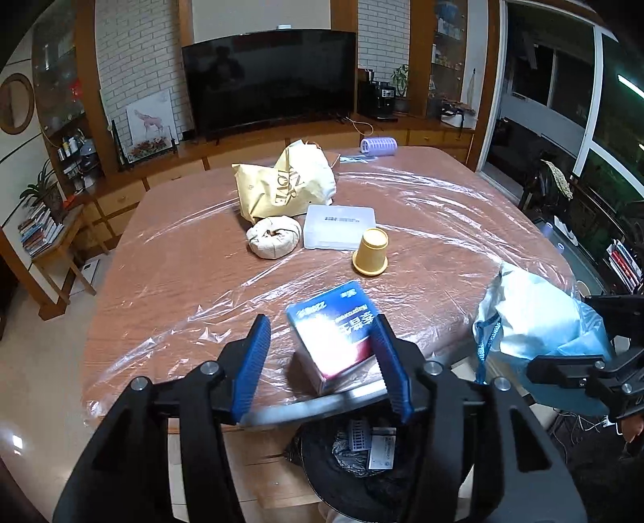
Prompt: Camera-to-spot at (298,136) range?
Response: 157.5cm

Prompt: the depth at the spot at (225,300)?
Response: 22.8cm

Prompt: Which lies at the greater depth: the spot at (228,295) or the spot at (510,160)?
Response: the spot at (510,160)

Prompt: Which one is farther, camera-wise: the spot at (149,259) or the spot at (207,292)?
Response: the spot at (149,259)

